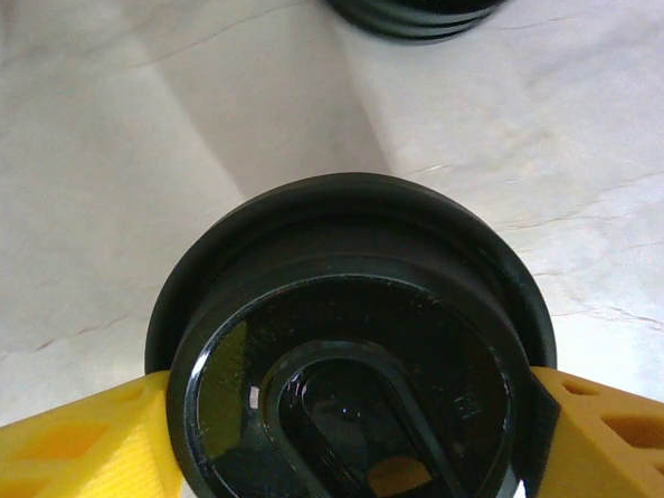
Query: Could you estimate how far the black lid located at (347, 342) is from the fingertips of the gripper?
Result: Around 21 millimetres to the black lid located at (347, 342).
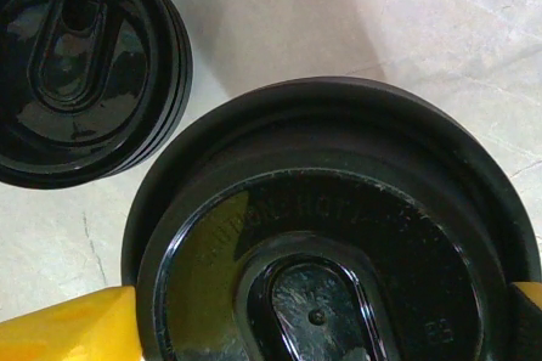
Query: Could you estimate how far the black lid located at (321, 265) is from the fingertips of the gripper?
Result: Around 12 millimetres to the black lid located at (321, 265).
